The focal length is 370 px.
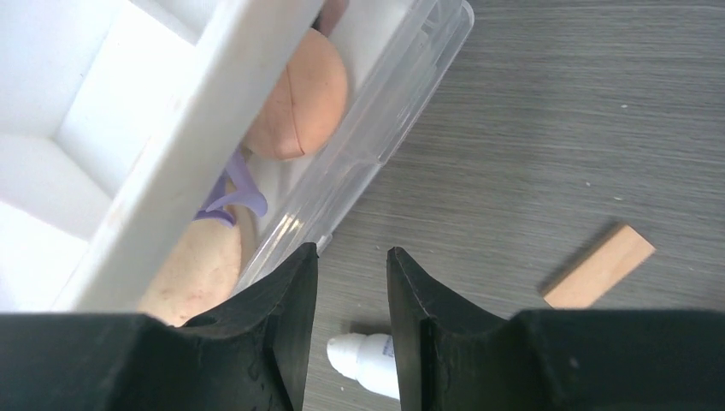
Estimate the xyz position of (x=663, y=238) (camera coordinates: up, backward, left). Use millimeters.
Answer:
(-20, -252, -211)

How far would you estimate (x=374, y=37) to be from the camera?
0.15 metres

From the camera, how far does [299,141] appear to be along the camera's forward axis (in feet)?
0.51

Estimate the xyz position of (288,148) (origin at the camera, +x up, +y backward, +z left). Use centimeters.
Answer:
(2.6, -15.7, 2.9)

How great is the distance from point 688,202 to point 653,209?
20mm

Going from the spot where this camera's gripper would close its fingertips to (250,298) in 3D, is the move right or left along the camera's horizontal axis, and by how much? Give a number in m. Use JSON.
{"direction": "left", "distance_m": 0.023}

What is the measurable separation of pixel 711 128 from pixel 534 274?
147mm

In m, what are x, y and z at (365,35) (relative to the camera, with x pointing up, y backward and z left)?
(0.073, -0.153, -0.003)

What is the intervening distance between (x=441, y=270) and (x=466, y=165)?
0.277 feet

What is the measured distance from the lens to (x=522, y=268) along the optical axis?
278 millimetres

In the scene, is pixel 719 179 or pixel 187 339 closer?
pixel 187 339

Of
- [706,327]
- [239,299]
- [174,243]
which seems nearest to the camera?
[706,327]

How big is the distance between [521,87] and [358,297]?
0.685ft

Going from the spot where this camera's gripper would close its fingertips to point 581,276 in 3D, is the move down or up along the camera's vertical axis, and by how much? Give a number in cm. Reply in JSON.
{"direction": "down", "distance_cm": 2.8}

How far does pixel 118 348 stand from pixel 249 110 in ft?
0.30

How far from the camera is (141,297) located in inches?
5.24

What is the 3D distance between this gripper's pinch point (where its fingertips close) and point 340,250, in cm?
17.0

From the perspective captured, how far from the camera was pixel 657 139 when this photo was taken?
0.25 m

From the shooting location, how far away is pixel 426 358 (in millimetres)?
67

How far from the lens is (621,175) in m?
0.26

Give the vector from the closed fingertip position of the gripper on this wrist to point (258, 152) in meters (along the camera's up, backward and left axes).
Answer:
(0.043, -0.009, 0.040)

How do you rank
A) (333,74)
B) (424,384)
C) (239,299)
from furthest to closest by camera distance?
(333,74) > (239,299) > (424,384)

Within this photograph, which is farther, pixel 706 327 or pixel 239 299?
pixel 239 299

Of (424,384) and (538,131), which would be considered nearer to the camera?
(424,384)

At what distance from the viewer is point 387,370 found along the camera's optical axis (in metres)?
0.27

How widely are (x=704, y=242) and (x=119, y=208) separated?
1.091 ft

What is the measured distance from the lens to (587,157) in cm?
26.2
